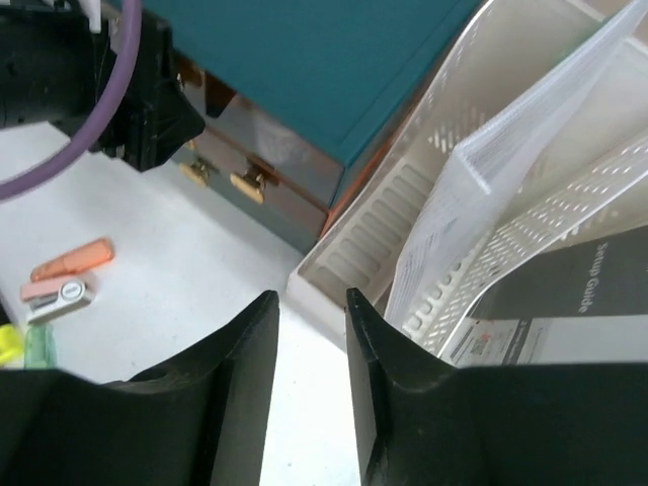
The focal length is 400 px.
**Does nudging the small gold drawer knob at pixel (250, 182) on its right side, as the camera sees it, move it farther or closer, relative to the orange highlighter at pixel (86, 257)?
1) farther
2) closer**
2

**Would a small leftward shift of the gripper, as seen by the wrist camera, take it away from or toward the small gold drawer knob at pixel (250, 182)?
1) toward
2) away from**
1

**To drop the orange highlighter at pixel (86, 257) out of the shot soonest, which way should the camera pan, right or left?
1) left
2) right**
2

